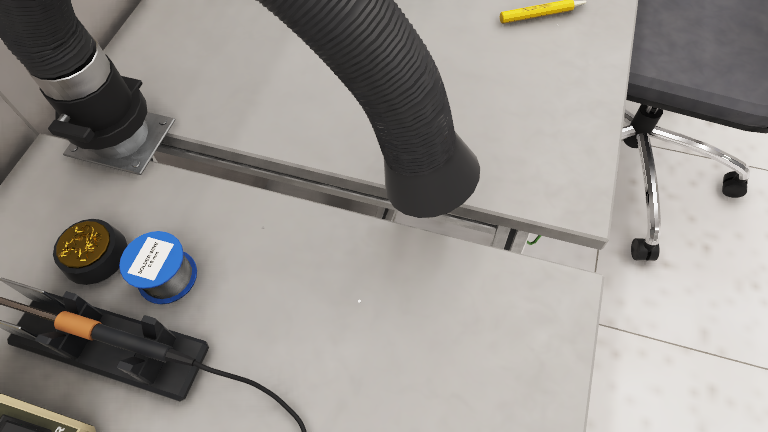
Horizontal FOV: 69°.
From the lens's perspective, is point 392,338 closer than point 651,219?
Yes

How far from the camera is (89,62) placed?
0.574 metres

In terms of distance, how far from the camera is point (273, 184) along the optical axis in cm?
154.9

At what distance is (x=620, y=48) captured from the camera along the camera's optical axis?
2.464 feet

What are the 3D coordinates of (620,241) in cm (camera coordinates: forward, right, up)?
(142.7, 60.7, -6.5)

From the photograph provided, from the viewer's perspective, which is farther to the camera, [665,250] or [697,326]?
[665,250]

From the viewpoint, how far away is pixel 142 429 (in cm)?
52.5

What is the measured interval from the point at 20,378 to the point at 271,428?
0.261 metres

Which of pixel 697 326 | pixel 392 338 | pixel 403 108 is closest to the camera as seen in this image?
pixel 403 108

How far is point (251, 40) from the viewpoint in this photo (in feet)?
2.564

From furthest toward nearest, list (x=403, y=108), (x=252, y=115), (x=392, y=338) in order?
(x=252, y=115), (x=392, y=338), (x=403, y=108)

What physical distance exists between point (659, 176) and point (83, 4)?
140.4cm

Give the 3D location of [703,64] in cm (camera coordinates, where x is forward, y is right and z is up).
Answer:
(103.5, 59.5, 28.2)

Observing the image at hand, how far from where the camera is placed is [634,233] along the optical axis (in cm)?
143.7

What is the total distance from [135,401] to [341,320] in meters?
0.212

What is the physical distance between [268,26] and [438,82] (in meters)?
0.432

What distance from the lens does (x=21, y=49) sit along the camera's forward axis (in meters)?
0.531

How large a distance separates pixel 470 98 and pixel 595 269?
33.24 inches

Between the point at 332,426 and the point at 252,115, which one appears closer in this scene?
the point at 332,426

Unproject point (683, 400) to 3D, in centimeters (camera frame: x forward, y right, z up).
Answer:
(122.8, 66.2, -40.8)

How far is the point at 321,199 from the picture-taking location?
151.9 centimetres

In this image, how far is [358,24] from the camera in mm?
391

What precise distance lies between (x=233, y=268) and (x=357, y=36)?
0.315 metres
